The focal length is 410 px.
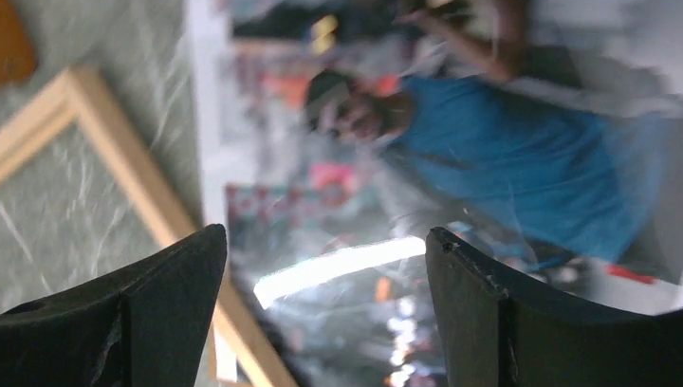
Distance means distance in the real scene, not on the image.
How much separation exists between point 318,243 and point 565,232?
0.471ft

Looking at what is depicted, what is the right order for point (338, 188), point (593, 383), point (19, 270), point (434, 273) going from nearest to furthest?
point (593, 383)
point (434, 273)
point (338, 188)
point (19, 270)

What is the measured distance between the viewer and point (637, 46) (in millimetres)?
184

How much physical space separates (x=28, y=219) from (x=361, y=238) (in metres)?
0.28

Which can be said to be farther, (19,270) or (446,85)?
(19,270)

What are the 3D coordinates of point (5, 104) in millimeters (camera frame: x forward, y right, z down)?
(305, -253, -67)

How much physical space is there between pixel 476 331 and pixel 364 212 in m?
0.16

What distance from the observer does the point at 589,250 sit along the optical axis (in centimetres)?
22.1

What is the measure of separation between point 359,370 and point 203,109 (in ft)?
0.67

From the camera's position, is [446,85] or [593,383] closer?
[593,383]

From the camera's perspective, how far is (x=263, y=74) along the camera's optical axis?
0.24m

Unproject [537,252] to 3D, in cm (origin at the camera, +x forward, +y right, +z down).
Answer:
(22.9, 10.9, 3.3)

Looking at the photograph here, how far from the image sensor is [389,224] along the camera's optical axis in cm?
24.8

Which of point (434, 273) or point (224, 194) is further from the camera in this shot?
point (224, 194)

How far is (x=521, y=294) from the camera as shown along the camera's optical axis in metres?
0.08

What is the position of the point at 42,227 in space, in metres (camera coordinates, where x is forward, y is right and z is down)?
(0.338, -0.248, 0.028)

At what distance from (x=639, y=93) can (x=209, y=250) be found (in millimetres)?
202

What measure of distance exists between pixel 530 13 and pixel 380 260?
15.7 centimetres

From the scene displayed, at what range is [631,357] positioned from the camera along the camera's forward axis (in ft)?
0.16

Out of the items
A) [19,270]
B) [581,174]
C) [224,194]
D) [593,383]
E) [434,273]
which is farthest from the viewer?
[19,270]

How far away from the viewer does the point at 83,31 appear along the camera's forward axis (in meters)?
0.27

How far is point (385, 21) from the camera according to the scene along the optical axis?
210 millimetres

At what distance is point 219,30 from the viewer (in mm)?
235
